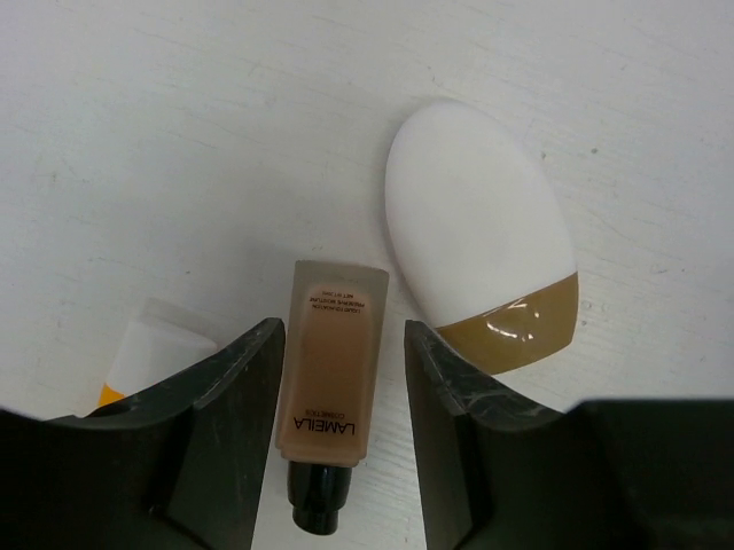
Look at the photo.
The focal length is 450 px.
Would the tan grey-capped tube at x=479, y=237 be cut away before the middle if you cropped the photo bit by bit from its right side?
yes

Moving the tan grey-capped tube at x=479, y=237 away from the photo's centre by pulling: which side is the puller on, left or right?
right

